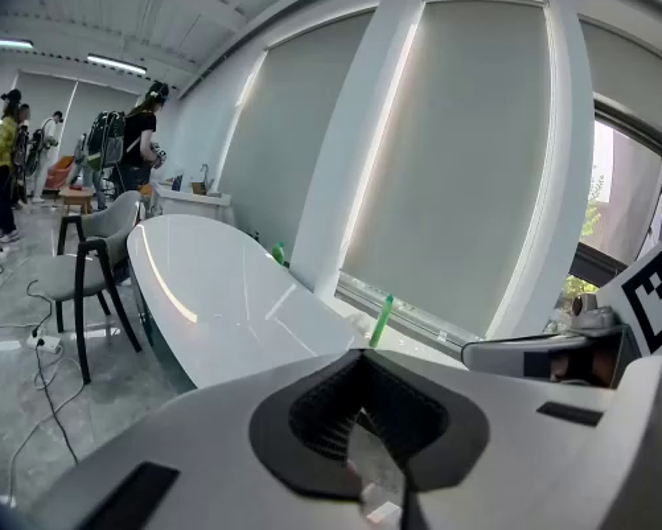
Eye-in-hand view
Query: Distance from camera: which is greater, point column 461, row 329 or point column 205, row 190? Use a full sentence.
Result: In terms of distance to the camera, between point column 461, row 329 and point column 205, row 190 the larger belongs to point column 205, row 190.
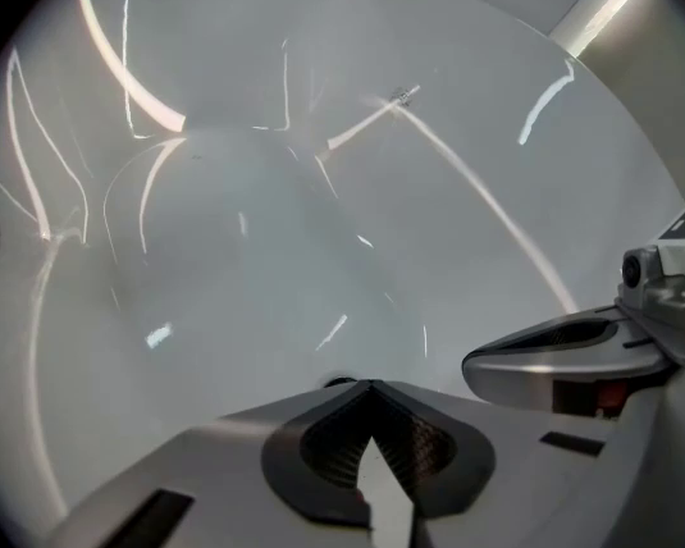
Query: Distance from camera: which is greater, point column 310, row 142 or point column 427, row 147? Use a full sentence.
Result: In terms of distance to the camera, between point column 310, row 142 and point column 427, row 147 the larger belongs to point column 310, row 142.
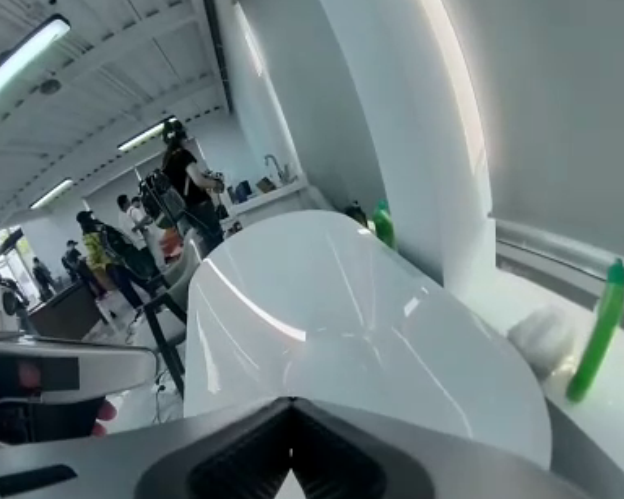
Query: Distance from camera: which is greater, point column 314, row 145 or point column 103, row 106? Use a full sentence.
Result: In terms of distance to the camera, between point column 314, row 145 and point column 103, row 106 the larger belongs to point column 103, row 106.
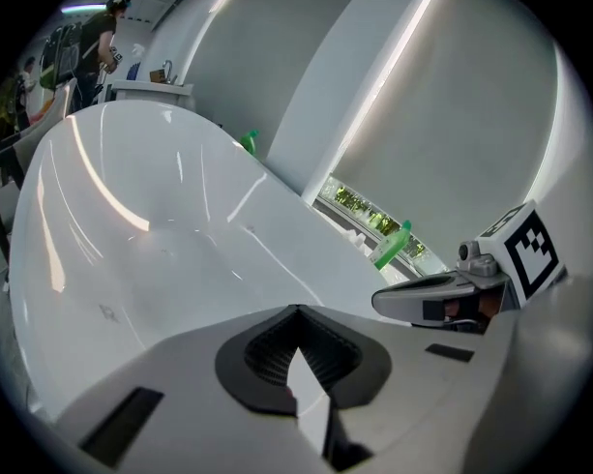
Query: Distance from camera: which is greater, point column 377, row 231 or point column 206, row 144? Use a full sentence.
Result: In terms of distance to the camera, between point column 377, row 231 and point column 206, row 144 the larger belongs to point column 377, row 231.
